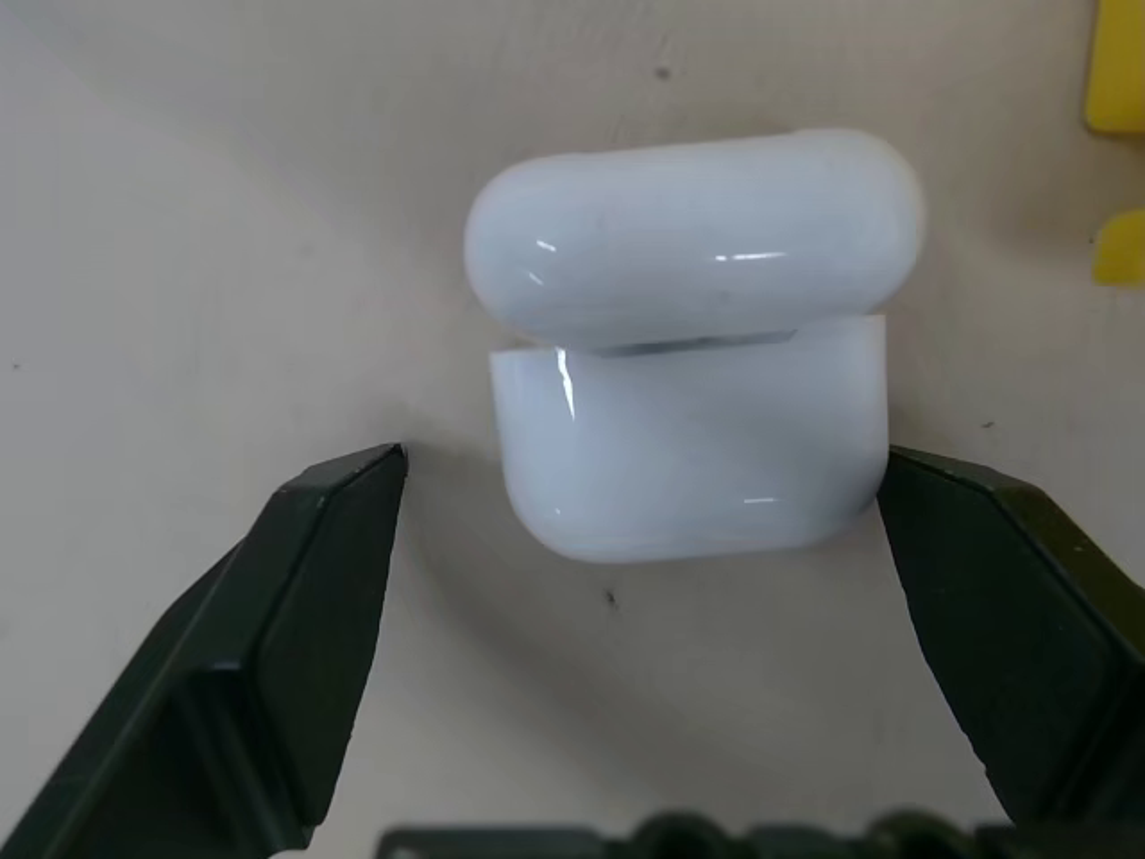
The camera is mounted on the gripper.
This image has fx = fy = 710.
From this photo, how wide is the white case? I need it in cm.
5 centimeters
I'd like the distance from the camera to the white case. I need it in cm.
8 centimeters
